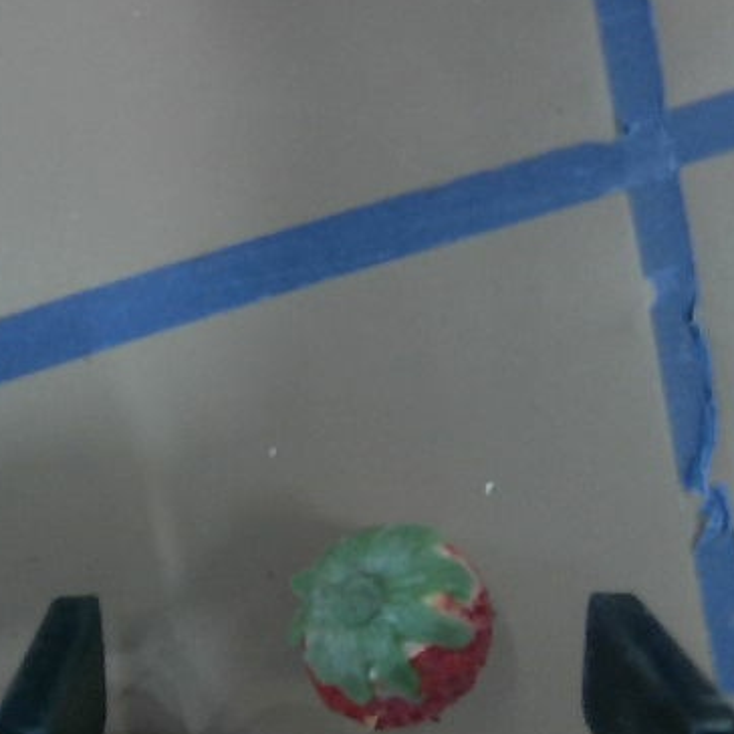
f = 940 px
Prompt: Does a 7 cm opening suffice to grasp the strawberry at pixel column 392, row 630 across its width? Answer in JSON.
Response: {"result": true}

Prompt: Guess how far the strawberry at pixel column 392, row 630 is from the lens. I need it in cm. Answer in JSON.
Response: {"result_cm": 14}

